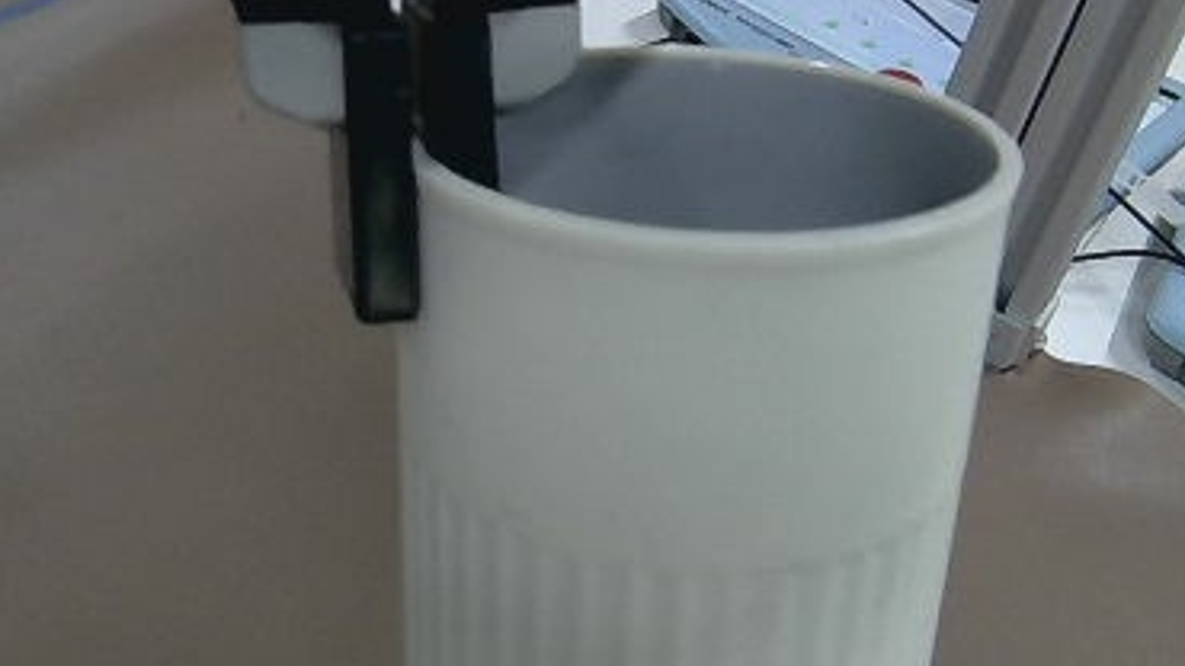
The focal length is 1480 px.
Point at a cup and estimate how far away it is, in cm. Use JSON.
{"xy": [693, 350], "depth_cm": 15.8}
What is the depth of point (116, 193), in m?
0.556
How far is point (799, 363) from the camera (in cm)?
16.0
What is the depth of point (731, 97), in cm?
20.8
